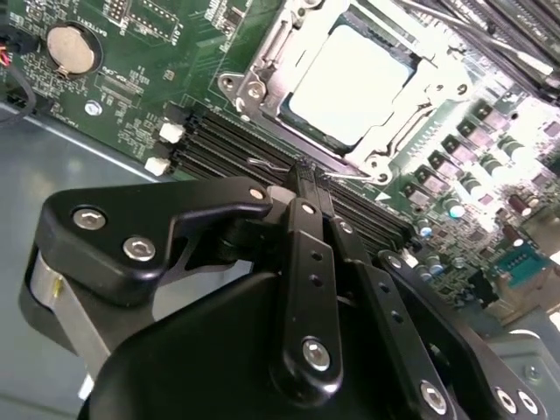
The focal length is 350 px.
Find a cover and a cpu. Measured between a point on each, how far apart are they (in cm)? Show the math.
Cover: at (267, 57), depth ~ 15.1 cm
Cpu: at (350, 83), depth ~ 15.4 cm
Difference in the image plane ~ 3.8 cm
Depth difference = 15.4 - 15.1 = 0.3 cm
Total distance = sqrt(difference in the image plane**2 + depth difference**2) = sqrt(3.8**2 + 0.3**2) = 3.8 cm
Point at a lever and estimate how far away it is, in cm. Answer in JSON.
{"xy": [354, 179], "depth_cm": 19.0}
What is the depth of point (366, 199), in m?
0.197
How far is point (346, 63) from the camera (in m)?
0.149
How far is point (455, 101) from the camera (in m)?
0.164
